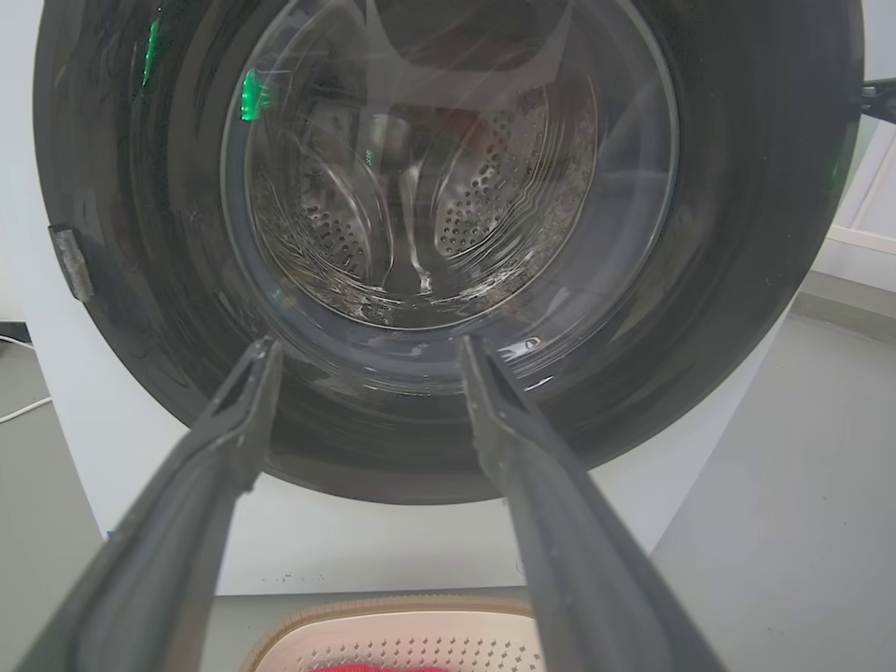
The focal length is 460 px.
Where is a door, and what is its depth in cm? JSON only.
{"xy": [113, 234], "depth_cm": 28.0}
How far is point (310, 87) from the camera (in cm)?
30.2
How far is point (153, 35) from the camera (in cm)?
23.7
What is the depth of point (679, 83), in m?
0.268
